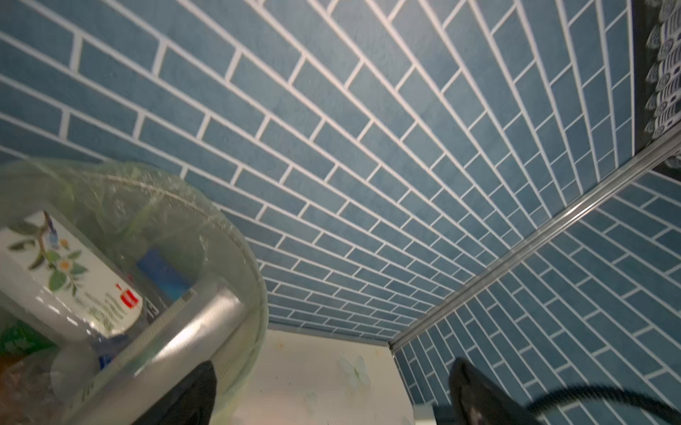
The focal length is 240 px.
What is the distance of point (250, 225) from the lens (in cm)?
43.4

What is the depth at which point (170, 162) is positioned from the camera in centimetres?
33.5

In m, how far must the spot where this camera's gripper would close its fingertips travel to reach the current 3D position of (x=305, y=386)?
0.559

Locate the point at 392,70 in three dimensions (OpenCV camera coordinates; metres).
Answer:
(0.083, -0.207, 0.326)

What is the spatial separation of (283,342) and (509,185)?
2.083 feet

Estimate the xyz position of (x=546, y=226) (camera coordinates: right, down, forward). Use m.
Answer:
(0.604, -0.015, 0.669)

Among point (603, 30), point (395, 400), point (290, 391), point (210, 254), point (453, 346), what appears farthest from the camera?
point (453, 346)

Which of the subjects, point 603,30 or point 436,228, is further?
point 436,228

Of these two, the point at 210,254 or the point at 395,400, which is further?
the point at 395,400

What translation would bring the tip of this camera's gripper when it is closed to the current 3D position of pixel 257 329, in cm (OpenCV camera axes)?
(-7.8, 4.6, 16.0)

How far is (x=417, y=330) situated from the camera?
87.6 cm

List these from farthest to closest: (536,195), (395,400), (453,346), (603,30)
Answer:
(453,346) → (395,400) → (536,195) → (603,30)

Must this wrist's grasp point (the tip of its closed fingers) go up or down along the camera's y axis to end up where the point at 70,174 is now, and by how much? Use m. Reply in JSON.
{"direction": "up", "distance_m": 0.105}

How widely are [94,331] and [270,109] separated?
0.295 meters

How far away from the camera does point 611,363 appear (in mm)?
528

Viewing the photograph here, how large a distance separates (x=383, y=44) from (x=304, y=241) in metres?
0.329

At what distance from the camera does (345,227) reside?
0.494m

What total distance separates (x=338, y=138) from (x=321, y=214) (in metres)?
0.140

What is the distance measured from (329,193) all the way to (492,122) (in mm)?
305

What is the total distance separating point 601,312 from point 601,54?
0.521 meters

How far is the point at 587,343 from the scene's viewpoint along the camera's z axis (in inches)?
22.16

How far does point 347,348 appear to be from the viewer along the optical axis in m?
0.739

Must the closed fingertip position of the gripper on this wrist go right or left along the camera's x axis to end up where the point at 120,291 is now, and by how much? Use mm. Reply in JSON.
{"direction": "left", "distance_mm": 208}

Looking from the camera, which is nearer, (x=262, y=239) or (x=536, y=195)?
(x=262, y=239)

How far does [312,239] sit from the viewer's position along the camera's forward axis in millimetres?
494

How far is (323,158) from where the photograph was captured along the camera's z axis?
386 mm

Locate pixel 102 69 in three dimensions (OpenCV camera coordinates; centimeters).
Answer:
(-24.9, -16.7, 26.1)
